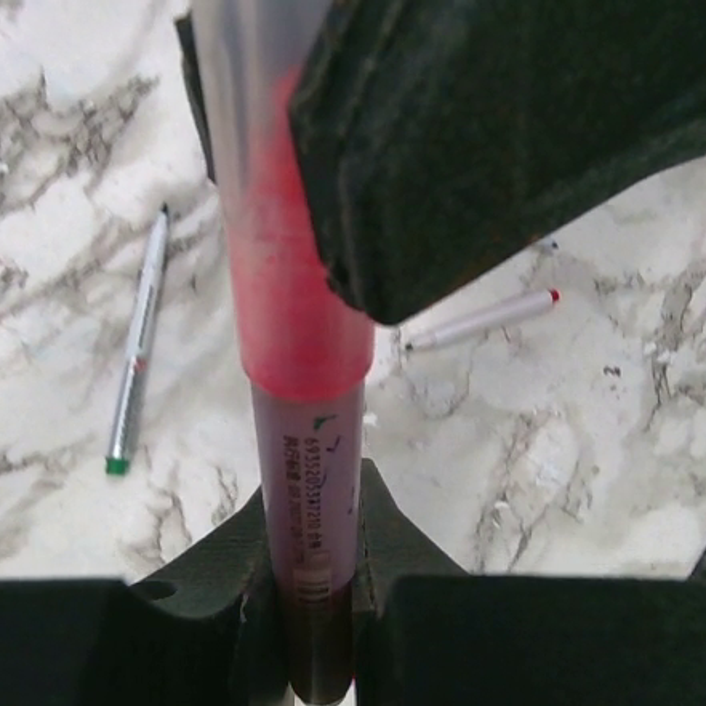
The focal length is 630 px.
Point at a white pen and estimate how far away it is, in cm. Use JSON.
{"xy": [529, 304], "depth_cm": 33.0}
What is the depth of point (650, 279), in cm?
34.2
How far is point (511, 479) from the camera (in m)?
0.314
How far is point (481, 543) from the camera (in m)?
0.306
